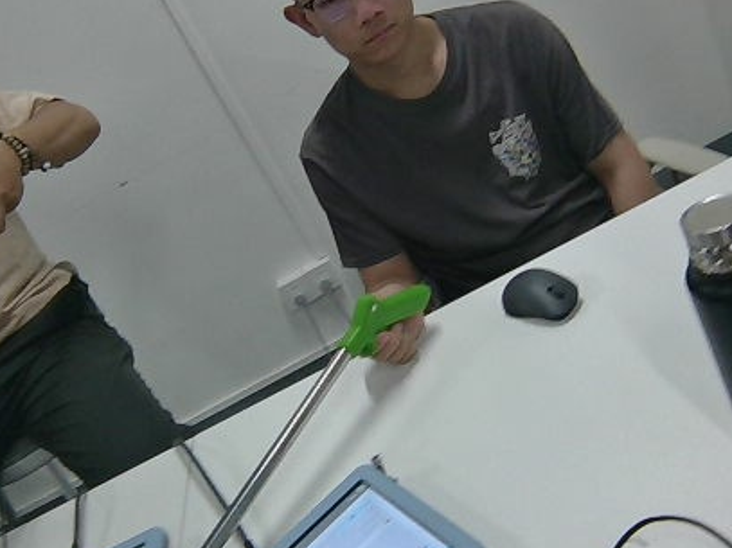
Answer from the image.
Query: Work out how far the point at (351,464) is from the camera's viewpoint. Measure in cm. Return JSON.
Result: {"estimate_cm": 92.5}
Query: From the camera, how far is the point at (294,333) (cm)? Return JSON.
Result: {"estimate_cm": 260.4}
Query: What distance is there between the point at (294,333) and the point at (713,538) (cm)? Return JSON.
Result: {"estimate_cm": 202.9}
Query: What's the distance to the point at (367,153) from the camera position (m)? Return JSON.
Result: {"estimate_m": 1.240}
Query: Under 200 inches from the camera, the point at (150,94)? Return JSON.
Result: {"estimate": true}
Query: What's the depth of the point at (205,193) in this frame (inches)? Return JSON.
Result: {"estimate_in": 92.9}
